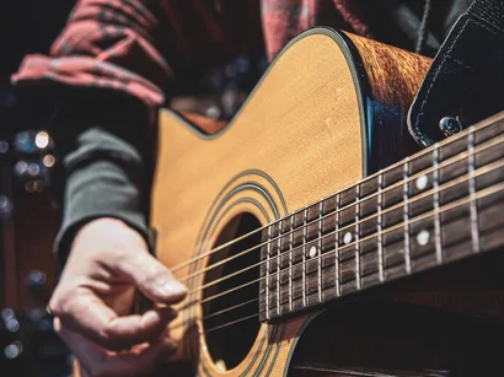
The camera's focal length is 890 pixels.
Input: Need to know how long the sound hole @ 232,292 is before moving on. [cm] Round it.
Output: 10
